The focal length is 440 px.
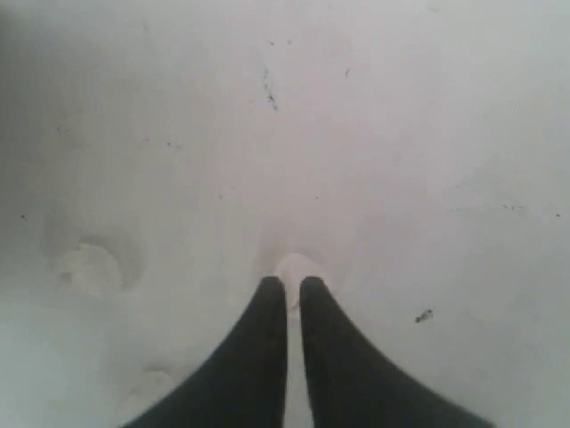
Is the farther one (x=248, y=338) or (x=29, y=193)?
(x=29, y=193)

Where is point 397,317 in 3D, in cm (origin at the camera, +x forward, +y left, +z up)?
(16.3, -4.2, -4.5)

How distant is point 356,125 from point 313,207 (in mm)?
35

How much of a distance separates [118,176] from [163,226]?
2.6 cm

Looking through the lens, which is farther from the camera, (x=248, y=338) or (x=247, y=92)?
(x=247, y=92)

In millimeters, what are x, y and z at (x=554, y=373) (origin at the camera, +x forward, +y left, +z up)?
(161, -98, -64)

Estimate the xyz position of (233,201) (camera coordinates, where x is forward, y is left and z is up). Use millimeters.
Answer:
(166, 19, -2)

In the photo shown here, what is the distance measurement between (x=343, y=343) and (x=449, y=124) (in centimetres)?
11.4

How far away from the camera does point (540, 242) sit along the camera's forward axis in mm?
164

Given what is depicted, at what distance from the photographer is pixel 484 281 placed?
0.163m

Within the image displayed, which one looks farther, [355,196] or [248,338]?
[355,196]

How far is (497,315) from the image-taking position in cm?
16.2

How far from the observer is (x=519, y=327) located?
6.38 inches

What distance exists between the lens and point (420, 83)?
0.554ft

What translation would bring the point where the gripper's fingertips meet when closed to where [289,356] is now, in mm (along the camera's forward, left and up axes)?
(41, -1, -25)

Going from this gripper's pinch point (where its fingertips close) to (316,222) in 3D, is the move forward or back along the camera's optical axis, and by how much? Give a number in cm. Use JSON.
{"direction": "forward", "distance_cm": 4.5}

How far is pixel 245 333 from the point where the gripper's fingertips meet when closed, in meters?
0.034

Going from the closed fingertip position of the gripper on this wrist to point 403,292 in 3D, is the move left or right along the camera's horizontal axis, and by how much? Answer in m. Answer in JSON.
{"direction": "right", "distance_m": 0.043}

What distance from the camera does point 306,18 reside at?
17.1cm

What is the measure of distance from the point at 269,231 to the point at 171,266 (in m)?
0.039

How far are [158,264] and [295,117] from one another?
76mm

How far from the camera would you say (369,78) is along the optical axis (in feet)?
0.555

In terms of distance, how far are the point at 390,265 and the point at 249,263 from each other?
0.053m

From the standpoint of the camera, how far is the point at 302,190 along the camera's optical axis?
0.545 feet

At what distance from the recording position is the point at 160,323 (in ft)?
0.534
